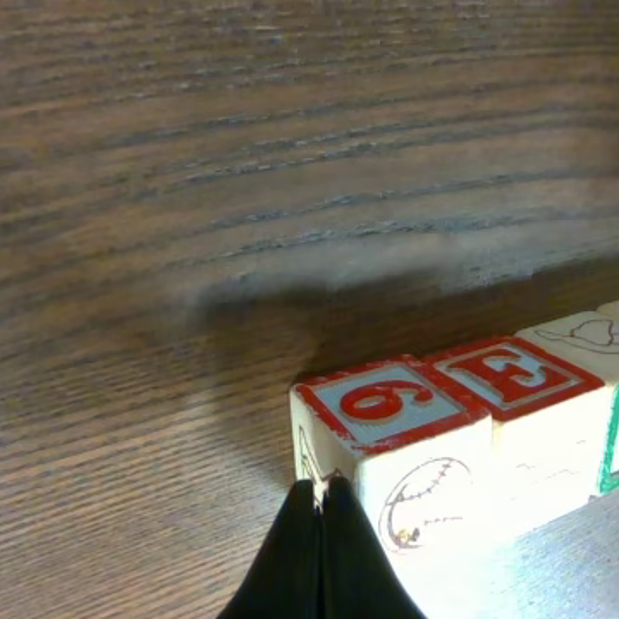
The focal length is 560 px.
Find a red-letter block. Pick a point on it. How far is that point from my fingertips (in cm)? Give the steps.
Where the fingertips would meet: pixel (320, 508), depth ≈ 9.5 cm
Red-letter block: pixel (391, 429), depth ≈ 9.9 cm
Ahead = object depth − fingertip depth = 9.9 − 9.5 = 0.4 cm
Right of the fingertips ≈ 1.2 cm
Down from the fingertips ≈ -1.3 cm
Straight-line distance = √(ahead² + right² + down²) = √(0.4² + 1.2² + (-1.3)²) = 1.8 cm
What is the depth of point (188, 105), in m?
0.091
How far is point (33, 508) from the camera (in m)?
0.100
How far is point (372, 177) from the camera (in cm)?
11.0
